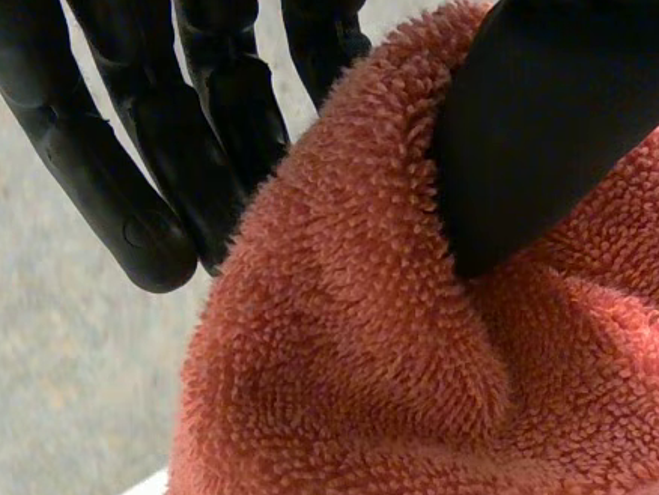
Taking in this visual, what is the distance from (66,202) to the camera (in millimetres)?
651

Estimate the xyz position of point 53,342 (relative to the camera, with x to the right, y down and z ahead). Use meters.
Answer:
(-0.318, 0.109, 0.658)

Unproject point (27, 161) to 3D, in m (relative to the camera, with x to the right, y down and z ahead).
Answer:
(-0.327, -0.093, 0.631)

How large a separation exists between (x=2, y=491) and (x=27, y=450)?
2.15 inches

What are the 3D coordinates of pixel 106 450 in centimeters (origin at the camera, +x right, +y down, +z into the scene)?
(-27.0, 24.6, 68.6)

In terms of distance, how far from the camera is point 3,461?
0.64 meters

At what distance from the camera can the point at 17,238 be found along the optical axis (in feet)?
2.08

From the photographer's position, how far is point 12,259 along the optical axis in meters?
0.64

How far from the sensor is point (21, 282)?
2.100 ft

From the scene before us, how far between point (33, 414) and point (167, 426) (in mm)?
156

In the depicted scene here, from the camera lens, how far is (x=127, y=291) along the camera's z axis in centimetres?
69.0

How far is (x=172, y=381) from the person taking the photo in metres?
0.72

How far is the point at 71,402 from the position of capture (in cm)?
66.9

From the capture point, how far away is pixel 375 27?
82.8 centimetres
